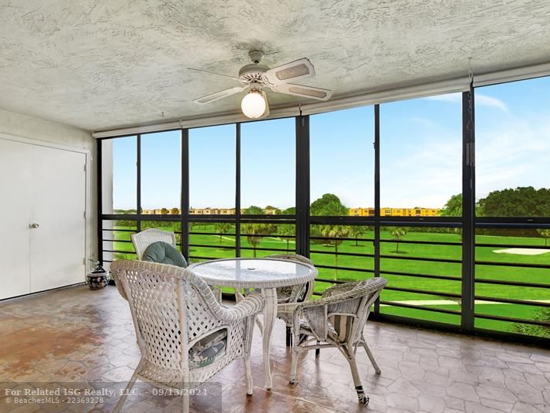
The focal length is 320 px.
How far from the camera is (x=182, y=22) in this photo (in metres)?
2.08

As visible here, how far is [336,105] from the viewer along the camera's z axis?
3478 millimetres

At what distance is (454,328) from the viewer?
3078mm

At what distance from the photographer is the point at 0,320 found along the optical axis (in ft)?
11.0

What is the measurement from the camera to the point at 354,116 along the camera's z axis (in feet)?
16.4

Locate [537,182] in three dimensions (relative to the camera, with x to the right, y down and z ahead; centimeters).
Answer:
(264, -25, 319)

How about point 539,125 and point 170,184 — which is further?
point 170,184

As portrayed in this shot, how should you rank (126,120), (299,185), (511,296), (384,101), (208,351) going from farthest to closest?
(511,296)
(126,120)
(299,185)
(384,101)
(208,351)

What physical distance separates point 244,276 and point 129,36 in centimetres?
189

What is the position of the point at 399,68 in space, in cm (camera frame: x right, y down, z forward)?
(111, -123, 282)

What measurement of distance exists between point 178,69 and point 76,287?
383cm

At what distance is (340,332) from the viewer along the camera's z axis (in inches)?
78.3

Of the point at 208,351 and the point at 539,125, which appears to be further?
the point at 539,125

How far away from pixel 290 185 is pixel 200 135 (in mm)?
1576

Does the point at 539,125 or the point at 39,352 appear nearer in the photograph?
the point at 39,352

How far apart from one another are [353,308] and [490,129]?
9.46 ft

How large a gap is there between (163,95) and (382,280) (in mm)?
2983

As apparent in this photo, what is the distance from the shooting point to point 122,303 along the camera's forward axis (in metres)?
3.92

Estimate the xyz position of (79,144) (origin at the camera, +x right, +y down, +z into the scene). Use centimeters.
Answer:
(-308, -99, 496)

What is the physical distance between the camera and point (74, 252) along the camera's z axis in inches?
192

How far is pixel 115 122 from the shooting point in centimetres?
462

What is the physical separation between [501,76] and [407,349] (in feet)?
8.24

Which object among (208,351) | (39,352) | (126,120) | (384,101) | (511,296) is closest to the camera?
(208,351)
